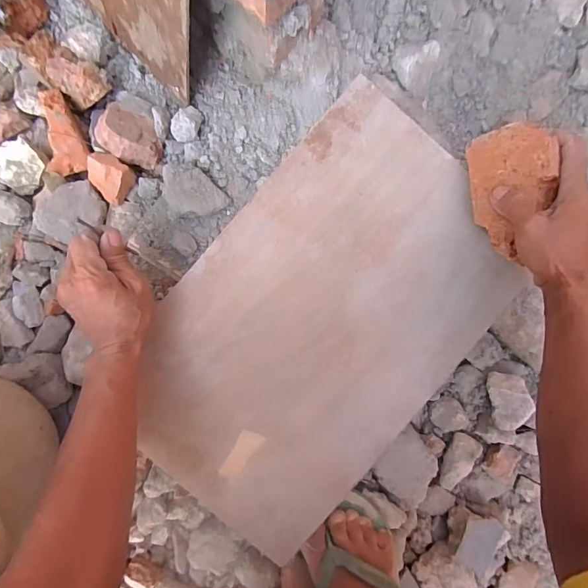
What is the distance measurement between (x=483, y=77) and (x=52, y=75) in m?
0.507

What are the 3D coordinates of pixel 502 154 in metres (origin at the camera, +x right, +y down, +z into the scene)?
(0.206, -0.138, 0.385)

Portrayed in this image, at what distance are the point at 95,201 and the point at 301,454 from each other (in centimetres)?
38.3

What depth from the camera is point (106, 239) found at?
363mm

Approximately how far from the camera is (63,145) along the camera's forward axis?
44.6cm

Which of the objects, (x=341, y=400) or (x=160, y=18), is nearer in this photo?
(x=160, y=18)

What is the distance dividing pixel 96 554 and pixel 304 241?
0.328 metres

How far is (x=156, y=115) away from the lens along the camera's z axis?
444mm

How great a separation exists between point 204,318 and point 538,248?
0.332m

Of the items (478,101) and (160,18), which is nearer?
(160,18)

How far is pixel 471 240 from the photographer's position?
44.1 cm

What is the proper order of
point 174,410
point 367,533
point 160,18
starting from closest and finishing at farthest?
point 160,18 < point 174,410 < point 367,533

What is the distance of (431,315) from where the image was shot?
0.446 meters

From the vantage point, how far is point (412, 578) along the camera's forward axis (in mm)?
516

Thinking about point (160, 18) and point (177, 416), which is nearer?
point (160, 18)

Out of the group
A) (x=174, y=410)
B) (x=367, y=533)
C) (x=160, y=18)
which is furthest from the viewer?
(x=367, y=533)

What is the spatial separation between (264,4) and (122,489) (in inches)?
16.59

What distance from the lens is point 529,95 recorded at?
47.3 centimetres

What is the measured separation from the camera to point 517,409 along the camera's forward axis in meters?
0.477

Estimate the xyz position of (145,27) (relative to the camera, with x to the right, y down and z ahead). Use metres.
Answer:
(-0.150, -0.268, 0.387)

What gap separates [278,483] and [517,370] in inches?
12.89

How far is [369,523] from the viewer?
486 mm

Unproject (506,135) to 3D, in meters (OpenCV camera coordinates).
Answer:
(0.207, -0.155, 0.381)
